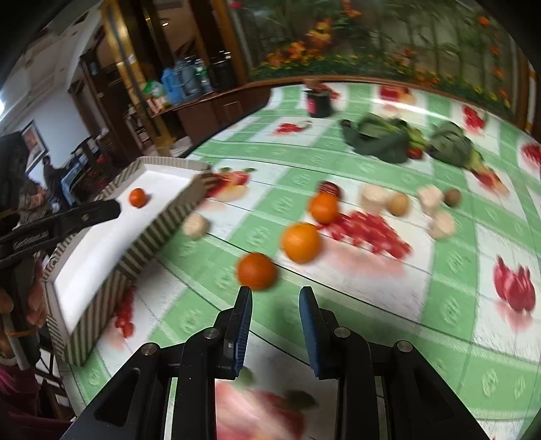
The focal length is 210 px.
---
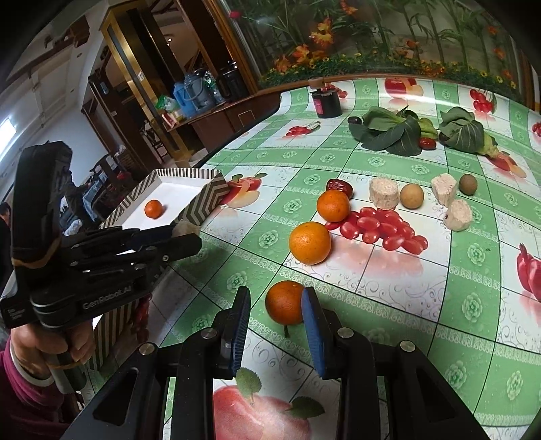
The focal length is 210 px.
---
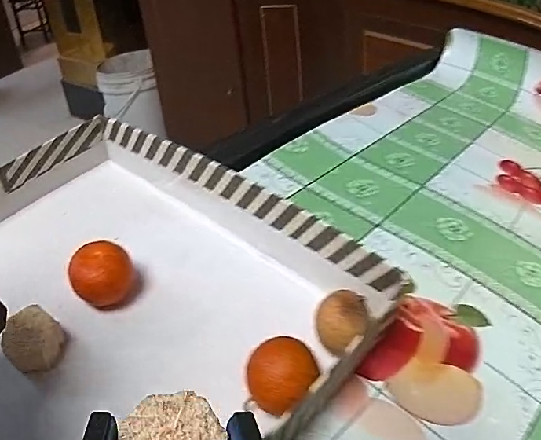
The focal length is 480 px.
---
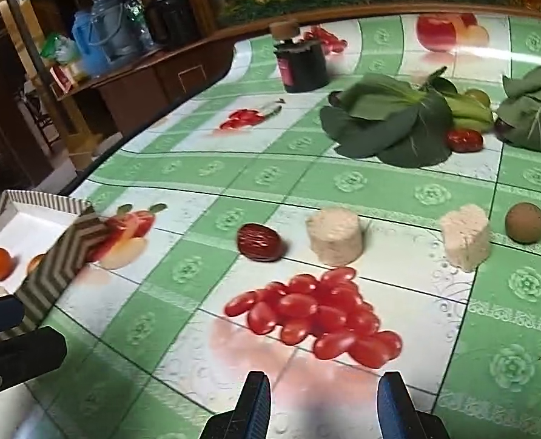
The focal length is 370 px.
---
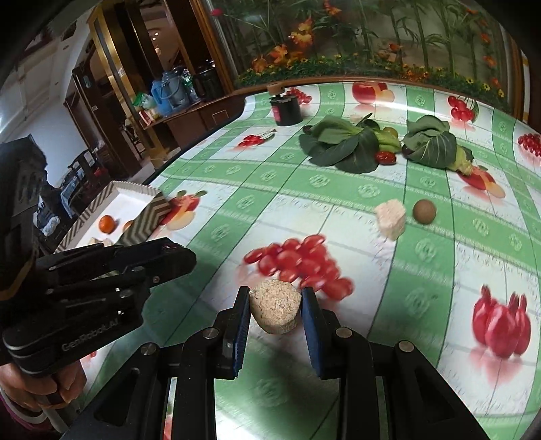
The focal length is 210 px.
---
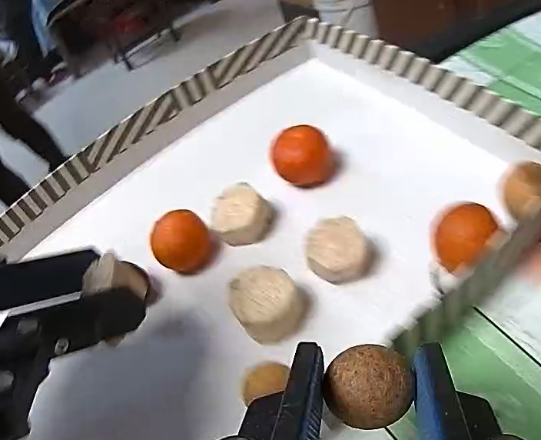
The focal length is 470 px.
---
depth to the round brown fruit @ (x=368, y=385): 11 centimetres
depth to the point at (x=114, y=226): 28 centimetres
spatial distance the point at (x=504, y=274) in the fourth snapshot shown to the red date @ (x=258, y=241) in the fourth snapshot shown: 13 centimetres
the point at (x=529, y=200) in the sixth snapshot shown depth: 18 centimetres
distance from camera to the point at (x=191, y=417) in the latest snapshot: 19 centimetres
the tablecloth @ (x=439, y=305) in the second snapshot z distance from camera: 11 centimetres
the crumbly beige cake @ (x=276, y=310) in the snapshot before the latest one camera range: 11 centimetres
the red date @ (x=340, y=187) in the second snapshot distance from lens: 19 centimetres
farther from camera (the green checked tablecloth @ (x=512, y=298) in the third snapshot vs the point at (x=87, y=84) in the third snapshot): the point at (x=87, y=84) in the third snapshot
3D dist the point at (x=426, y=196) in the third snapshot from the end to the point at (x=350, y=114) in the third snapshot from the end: 10 centimetres
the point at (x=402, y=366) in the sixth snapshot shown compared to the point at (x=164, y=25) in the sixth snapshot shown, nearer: the point at (x=402, y=366) in the sixth snapshot shown
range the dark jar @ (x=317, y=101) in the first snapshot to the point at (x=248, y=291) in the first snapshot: 41 centimetres
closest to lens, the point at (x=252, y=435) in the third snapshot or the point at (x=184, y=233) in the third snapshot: the point at (x=252, y=435) in the third snapshot
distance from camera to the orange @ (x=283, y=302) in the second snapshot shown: 12 centimetres
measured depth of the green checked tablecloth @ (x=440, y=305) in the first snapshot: 12 centimetres
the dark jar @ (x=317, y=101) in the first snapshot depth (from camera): 36 centimetres
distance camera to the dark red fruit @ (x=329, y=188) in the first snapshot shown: 20 centimetres
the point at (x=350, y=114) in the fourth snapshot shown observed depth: 29 centimetres
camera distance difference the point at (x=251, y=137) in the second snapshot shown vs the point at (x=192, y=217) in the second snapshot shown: 18 centimetres
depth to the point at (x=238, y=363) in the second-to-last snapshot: 7 centimetres
